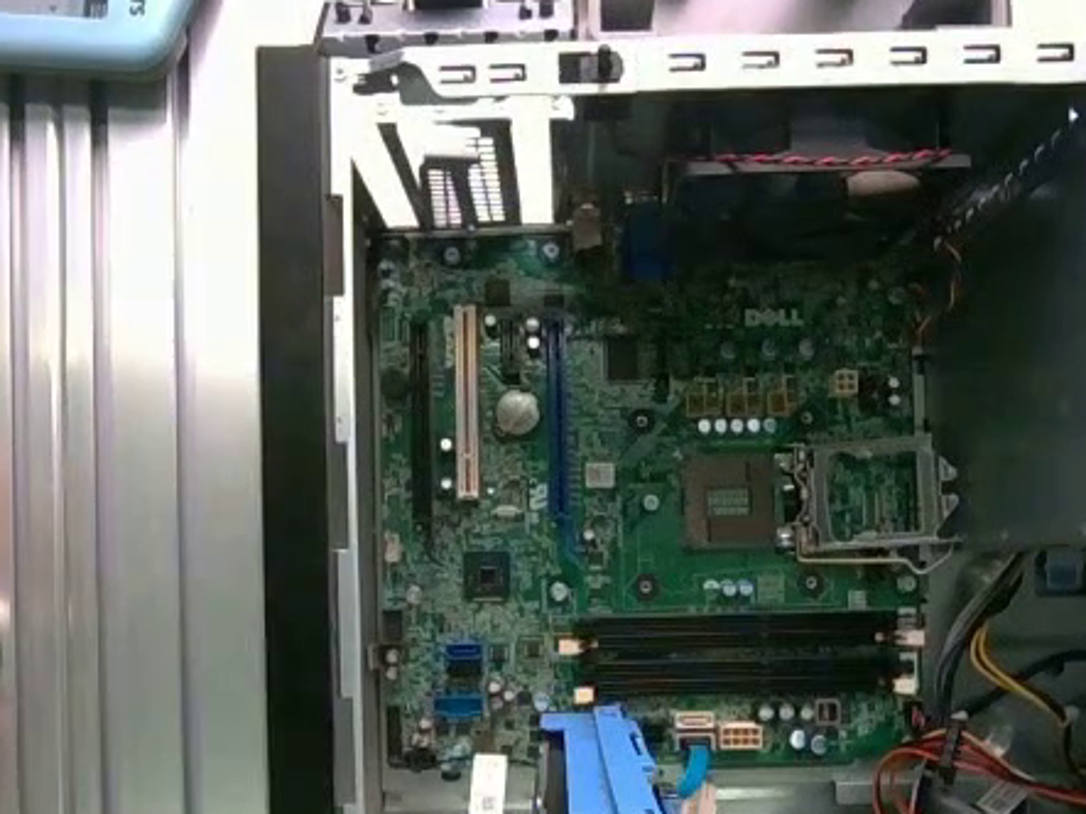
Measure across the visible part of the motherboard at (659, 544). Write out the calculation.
True size ~ 21.5 cm
Endpoints: (659, 278), (659, 753)
Size in the image = 753 - 278 = 475 px
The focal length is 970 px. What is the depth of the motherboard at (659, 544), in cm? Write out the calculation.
Distance from the camera = focal length * true size / size in the image = 970 * 21.5 / 475 = 43.9 cm
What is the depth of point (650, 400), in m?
0.441
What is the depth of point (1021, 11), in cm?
46.4
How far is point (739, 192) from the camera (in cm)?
31.8
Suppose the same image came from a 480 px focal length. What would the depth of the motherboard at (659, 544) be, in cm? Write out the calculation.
Distance from the camera = focal length * true size / size in the image = 480 * 21.5 / 475 = 21.7 cm
